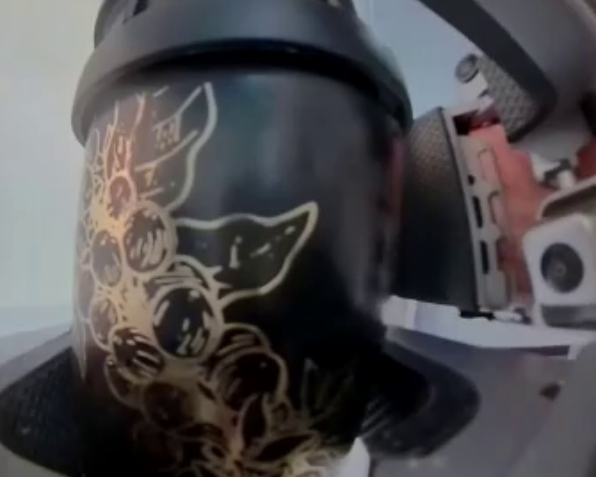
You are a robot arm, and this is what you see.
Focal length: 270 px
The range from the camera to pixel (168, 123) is 5 cm.
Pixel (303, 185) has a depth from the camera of 6 cm.
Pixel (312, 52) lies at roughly 6 cm from the camera.
